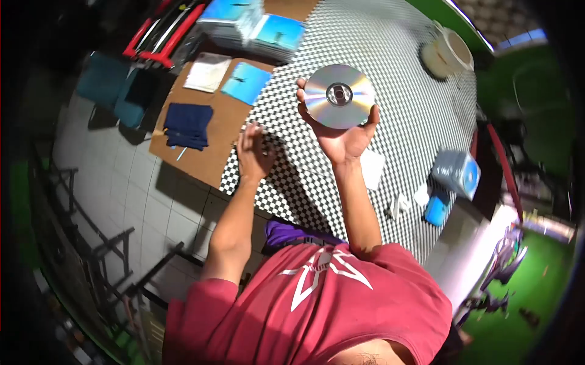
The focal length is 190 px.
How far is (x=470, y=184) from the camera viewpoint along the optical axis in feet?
1.503

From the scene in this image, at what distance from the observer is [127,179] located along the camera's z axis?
1.257 m

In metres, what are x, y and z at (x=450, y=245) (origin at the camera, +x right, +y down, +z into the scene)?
(1.859, 0.798, 1.607)

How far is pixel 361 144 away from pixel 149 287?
1613 mm

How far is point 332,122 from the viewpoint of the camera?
0.292 meters

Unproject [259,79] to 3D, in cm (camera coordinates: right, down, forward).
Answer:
(-11.6, -31.7, 51.7)

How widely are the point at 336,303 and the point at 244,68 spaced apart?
63.7 centimetres

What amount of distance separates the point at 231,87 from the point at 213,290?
0.545 metres

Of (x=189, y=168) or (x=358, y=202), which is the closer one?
(x=358, y=202)

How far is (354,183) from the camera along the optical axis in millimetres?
353

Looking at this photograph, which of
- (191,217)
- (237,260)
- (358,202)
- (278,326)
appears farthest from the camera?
(191,217)

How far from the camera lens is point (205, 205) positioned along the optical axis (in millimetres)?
1364

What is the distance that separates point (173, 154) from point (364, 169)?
627 millimetres

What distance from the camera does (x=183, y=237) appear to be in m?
1.407

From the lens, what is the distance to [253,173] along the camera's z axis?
50.8cm

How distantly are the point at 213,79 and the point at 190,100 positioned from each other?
100mm

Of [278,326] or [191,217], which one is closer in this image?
[278,326]

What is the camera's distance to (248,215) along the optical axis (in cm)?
39.0

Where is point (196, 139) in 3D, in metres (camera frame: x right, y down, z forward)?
(-0.313, -0.126, 0.512)

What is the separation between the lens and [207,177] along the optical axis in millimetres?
534

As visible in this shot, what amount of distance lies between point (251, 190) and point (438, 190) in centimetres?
70.5

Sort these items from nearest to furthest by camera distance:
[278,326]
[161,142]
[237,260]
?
1. [278,326]
2. [237,260]
3. [161,142]
